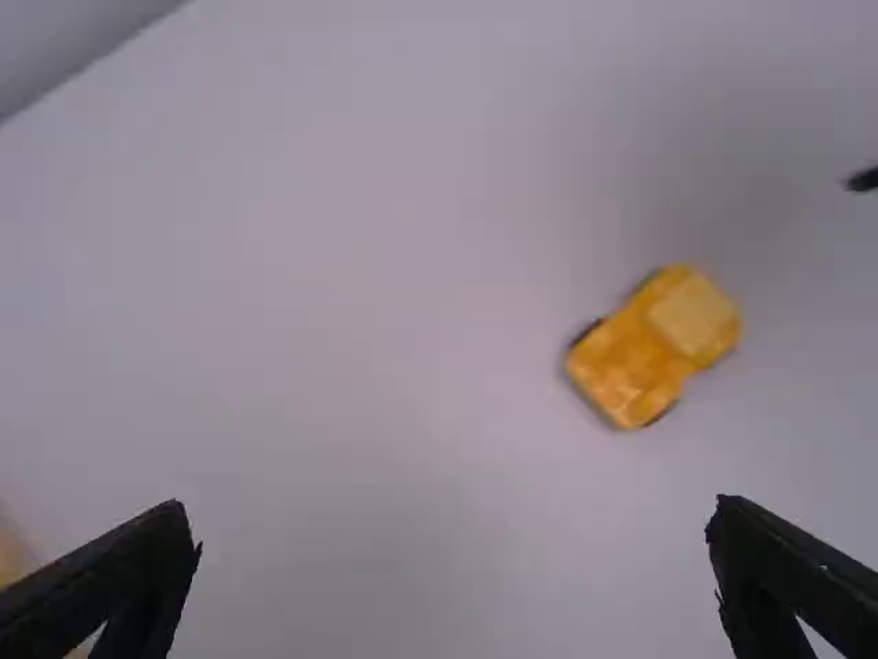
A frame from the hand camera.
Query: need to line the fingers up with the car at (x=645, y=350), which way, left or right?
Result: right
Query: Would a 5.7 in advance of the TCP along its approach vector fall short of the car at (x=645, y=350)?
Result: yes
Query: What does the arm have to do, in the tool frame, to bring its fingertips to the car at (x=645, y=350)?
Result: right 4.1 in / down 2.5 in / forward 7.3 in
